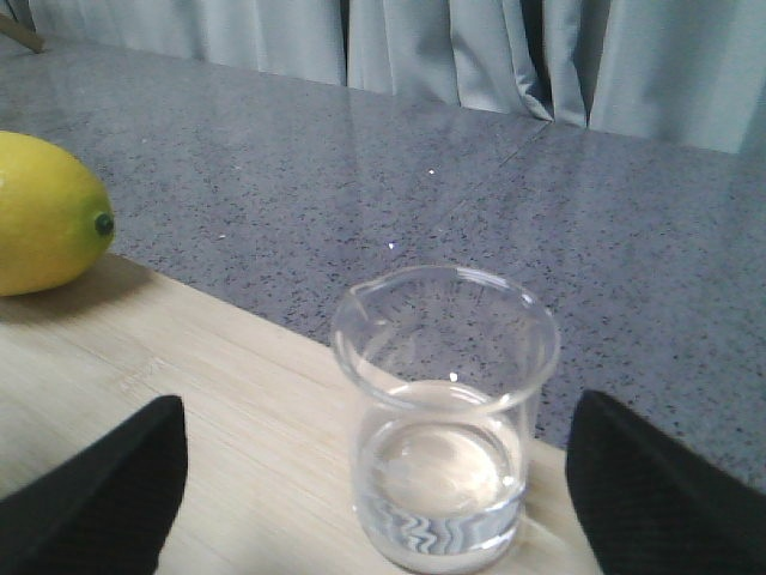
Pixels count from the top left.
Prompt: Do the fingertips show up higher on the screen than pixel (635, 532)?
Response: Yes

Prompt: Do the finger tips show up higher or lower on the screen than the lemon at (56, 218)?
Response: Lower

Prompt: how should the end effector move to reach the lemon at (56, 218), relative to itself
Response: Left 4.6 inches / up 0.6 inches / forward 4.3 inches

